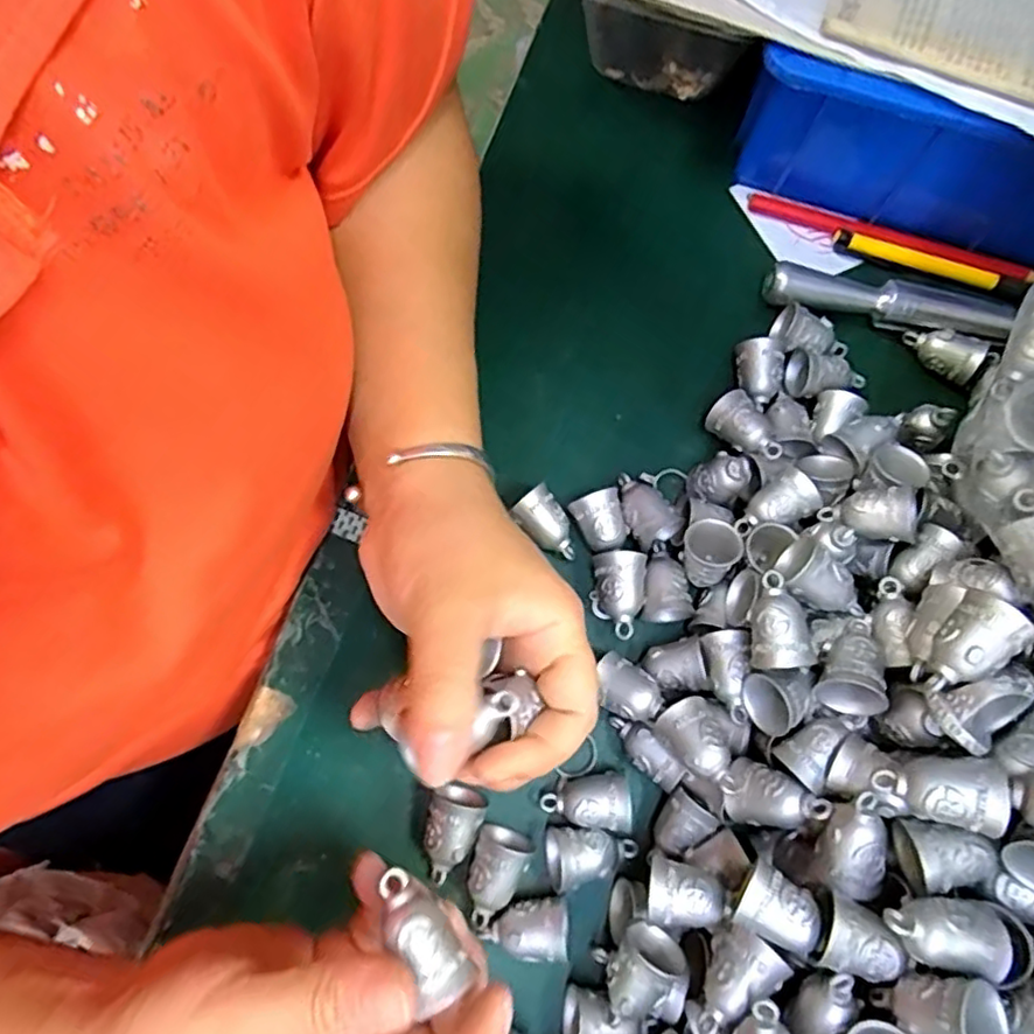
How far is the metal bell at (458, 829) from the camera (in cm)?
29.1
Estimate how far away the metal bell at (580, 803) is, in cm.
29.9
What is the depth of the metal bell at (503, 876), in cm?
28.8
